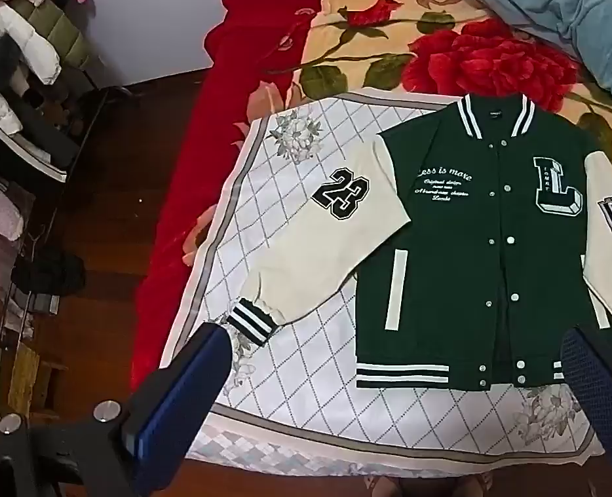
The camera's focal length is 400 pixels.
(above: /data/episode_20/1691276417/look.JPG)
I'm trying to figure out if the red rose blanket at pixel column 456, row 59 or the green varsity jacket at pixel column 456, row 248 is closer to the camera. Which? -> The green varsity jacket.
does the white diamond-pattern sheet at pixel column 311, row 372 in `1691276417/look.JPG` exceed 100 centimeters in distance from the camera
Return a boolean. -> False
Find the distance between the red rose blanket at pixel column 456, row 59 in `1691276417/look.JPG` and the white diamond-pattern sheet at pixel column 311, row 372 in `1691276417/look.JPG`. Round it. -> 90 centimeters.
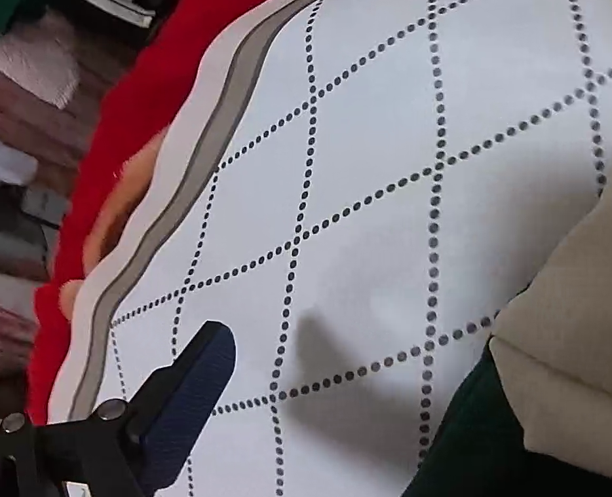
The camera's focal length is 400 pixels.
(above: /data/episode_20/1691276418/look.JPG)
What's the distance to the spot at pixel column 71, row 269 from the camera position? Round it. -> 32 centimeters.
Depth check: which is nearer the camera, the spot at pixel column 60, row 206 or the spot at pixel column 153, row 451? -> The spot at pixel column 153, row 451.
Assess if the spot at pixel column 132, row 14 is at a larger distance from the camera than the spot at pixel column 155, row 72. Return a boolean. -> True
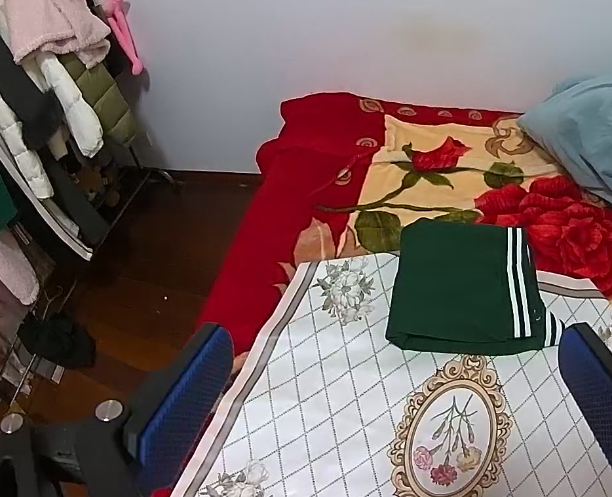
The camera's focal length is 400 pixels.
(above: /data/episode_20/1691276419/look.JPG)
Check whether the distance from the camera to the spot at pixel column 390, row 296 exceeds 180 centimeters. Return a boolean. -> False
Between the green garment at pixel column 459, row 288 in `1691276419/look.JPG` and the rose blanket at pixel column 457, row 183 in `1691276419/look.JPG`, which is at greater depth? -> The rose blanket.
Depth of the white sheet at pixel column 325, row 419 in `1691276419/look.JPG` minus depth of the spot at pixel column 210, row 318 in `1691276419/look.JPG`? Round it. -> -18 centimeters.
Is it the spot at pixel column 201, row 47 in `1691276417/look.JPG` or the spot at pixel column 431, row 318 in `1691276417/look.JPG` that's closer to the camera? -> The spot at pixel column 431, row 318 in `1691276417/look.JPG`.
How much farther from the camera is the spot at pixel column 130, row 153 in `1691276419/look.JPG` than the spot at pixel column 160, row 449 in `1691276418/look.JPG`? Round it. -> 187 centimeters.
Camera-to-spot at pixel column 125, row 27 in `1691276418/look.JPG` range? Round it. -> 97 centimeters.
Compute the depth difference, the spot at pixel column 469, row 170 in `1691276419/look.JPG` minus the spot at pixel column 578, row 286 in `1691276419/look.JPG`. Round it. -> 30 centimeters.
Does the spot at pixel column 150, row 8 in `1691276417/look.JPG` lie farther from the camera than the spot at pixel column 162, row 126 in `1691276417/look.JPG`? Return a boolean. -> False
